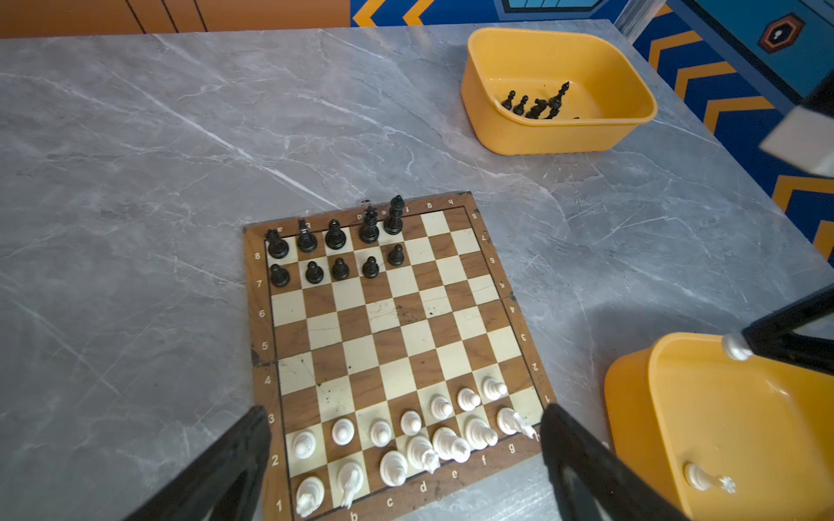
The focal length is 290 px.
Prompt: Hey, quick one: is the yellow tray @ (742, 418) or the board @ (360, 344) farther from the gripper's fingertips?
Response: The yellow tray

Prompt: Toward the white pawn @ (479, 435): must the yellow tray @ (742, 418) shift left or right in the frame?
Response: Left

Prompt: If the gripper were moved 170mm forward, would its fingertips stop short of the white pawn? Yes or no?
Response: No

